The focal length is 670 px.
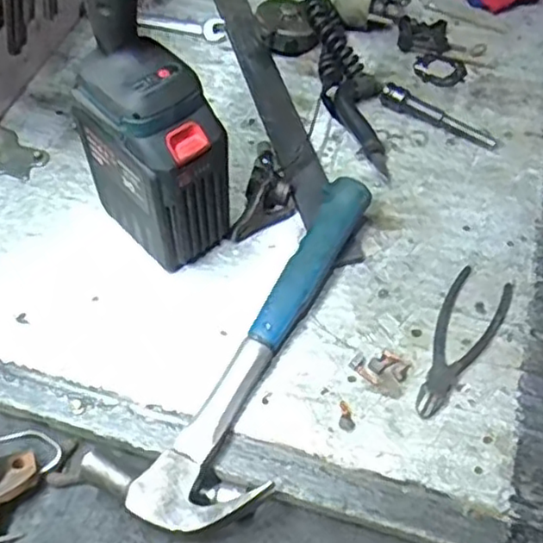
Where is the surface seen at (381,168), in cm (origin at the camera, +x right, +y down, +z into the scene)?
(10.9, -10.2, 66.5)

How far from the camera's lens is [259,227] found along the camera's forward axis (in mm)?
610

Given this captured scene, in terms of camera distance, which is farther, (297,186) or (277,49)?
(277,49)

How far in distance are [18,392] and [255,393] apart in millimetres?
188

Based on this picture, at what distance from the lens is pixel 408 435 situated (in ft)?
1.652

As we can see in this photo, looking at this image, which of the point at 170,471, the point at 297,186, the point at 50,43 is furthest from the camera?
the point at 50,43

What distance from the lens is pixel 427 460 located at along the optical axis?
49.2cm

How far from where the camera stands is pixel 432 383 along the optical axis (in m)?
0.523

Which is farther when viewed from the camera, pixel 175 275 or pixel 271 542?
pixel 175 275

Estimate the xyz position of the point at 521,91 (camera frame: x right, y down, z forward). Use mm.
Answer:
(279, -201, 753)

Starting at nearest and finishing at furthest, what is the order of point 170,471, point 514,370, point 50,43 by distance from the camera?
point 170,471
point 514,370
point 50,43

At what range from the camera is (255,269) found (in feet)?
1.936

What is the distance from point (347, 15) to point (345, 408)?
48.8 cm

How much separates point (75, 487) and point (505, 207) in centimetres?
46.2

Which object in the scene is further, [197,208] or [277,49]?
[277,49]

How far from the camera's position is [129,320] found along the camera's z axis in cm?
56.1

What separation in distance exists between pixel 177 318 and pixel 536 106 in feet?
1.535

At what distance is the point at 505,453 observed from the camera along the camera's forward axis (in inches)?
19.62

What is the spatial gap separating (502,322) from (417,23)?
417 mm

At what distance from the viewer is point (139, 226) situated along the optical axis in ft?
1.881

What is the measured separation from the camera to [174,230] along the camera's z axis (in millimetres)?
542

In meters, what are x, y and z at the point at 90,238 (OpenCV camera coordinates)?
(-0.166, -0.030, 0.612)

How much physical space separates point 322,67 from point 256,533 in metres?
0.495
